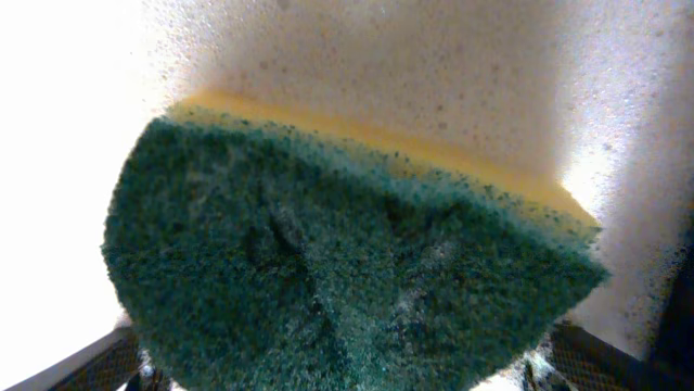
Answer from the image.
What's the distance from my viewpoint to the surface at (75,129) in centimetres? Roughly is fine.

Approx. 7cm

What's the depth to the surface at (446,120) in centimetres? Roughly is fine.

Approx. 6cm

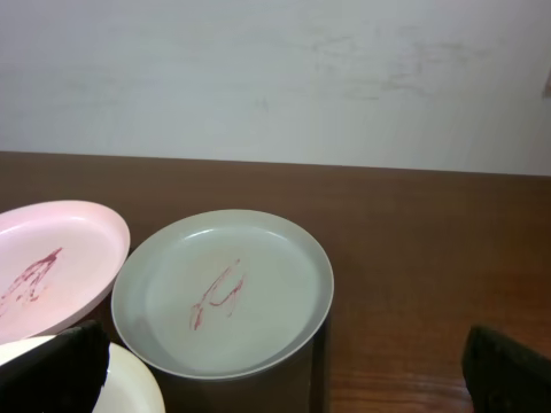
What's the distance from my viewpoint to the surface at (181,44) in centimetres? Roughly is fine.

Approx. 56cm

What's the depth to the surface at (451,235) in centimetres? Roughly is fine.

Approx. 44cm

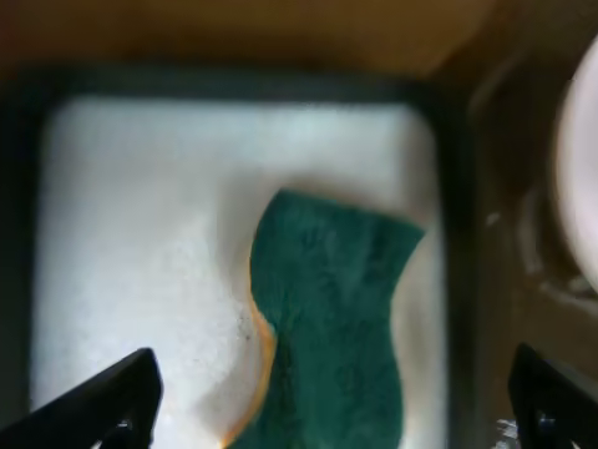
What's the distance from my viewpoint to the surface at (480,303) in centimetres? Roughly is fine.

Approx. 20cm

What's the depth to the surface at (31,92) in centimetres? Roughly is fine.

Approx. 17cm

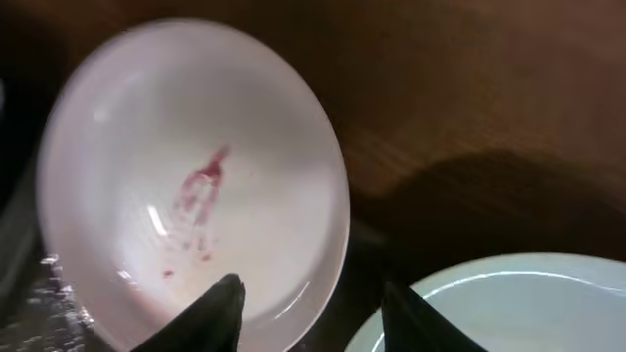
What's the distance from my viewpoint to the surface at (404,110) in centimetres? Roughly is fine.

Approx. 19cm

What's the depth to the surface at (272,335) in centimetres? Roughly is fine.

Approx. 19cm

